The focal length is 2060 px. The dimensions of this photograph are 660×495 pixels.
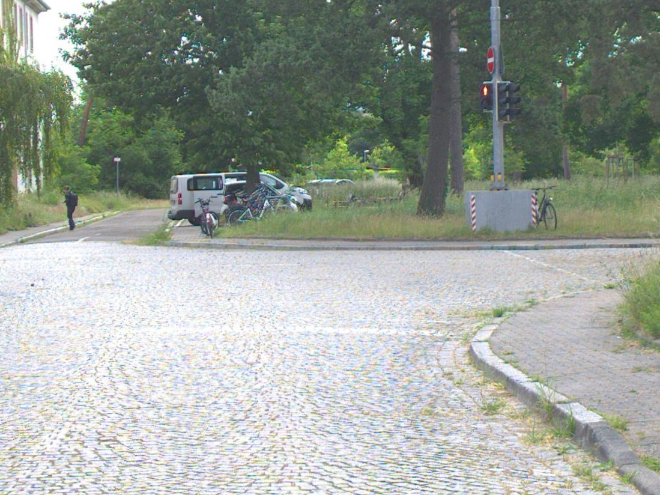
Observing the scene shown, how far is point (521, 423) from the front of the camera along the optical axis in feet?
42.8

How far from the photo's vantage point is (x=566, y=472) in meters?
11.0

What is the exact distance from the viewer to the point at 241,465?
10940mm

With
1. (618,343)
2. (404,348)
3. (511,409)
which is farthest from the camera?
(404,348)

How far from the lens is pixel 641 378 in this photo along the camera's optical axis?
47.3 ft

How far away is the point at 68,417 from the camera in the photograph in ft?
43.2

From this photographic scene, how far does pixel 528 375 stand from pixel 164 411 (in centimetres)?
295

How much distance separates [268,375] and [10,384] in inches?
79.2

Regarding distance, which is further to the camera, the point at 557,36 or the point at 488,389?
the point at 557,36

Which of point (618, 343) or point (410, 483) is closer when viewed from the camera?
point (410, 483)

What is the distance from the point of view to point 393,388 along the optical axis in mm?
14878

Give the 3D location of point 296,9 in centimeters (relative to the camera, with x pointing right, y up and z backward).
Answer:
(-85, 593, -5161)

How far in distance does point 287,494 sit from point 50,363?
743cm

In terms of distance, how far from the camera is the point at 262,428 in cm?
1254

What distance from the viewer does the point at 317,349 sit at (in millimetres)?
18232

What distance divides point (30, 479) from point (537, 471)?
2673 mm

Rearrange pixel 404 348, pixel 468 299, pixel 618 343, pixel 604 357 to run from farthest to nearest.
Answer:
pixel 468 299, pixel 404 348, pixel 618 343, pixel 604 357

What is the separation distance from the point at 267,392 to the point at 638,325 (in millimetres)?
5631

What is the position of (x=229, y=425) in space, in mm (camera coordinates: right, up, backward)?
(-620, -1087, -12705)

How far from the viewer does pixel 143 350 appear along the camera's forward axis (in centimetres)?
1808

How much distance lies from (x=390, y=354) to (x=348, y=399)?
12.5 feet

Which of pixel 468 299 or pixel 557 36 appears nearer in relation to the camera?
pixel 468 299

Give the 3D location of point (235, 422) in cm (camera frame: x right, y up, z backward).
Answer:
(-59, -108, -1280)
